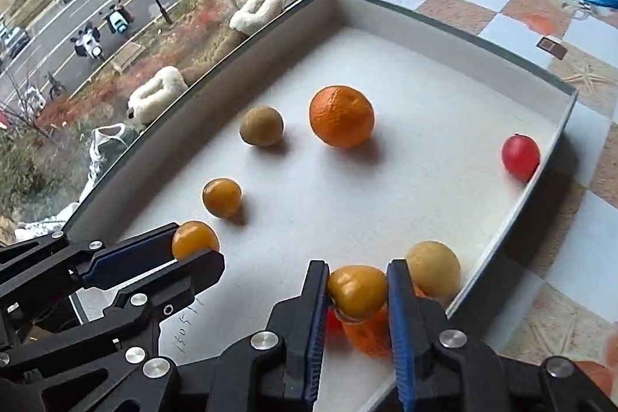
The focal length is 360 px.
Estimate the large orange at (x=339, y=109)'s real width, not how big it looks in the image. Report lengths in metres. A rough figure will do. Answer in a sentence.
The width across the large orange at (x=339, y=109) works out to 0.04 metres.
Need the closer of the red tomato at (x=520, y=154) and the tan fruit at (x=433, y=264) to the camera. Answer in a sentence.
Of the red tomato at (x=520, y=154) and the tan fruit at (x=433, y=264), the lower depth value goes to the tan fruit.
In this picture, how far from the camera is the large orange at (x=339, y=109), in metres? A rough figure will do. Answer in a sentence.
From the viewpoint of this photo, the large orange at (x=339, y=109) is 0.19 metres away.
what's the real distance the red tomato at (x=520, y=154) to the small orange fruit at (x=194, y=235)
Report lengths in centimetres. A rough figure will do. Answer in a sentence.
The red tomato at (x=520, y=154) and the small orange fruit at (x=194, y=235) are 17 centimetres apart.
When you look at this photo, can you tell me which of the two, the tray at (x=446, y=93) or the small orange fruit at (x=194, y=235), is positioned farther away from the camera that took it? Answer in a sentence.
Of the pair the tray at (x=446, y=93) and the small orange fruit at (x=194, y=235), the one farther out is the tray.
